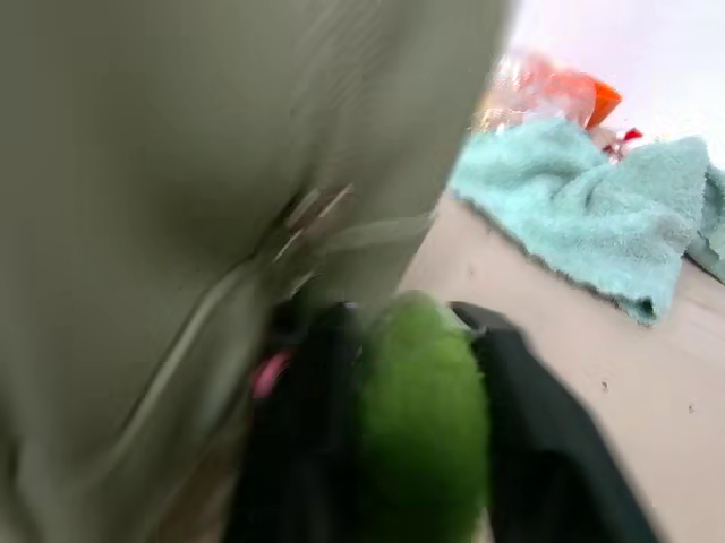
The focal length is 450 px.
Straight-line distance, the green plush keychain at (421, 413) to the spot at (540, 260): 23.4 centimetres.
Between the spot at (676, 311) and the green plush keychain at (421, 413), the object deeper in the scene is the spot at (676, 311).
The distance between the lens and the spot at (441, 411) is 6.3 centimetres.
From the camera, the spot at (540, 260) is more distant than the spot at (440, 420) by 20.8 centimetres.
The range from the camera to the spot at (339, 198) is 8.6 centimetres.
